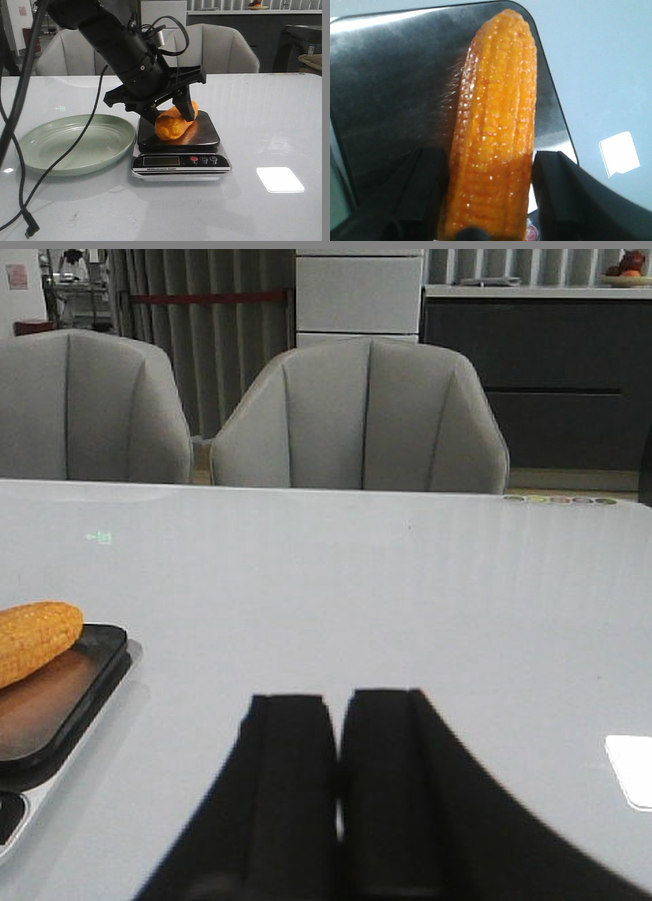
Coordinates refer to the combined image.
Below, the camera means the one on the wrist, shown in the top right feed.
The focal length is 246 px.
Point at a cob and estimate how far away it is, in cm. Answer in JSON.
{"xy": [491, 158], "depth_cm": 10.2}
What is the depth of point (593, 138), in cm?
23.2
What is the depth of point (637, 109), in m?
0.259
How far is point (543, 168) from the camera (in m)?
0.099
